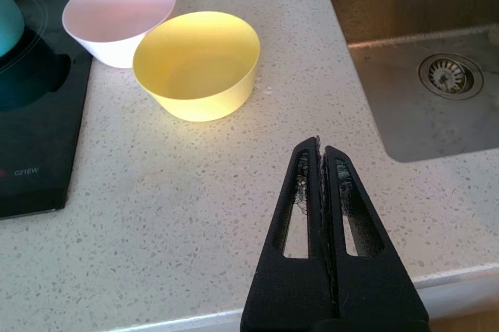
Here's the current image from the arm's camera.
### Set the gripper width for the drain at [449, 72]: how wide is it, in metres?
0.114 m

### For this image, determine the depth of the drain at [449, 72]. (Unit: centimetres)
66.3 cm

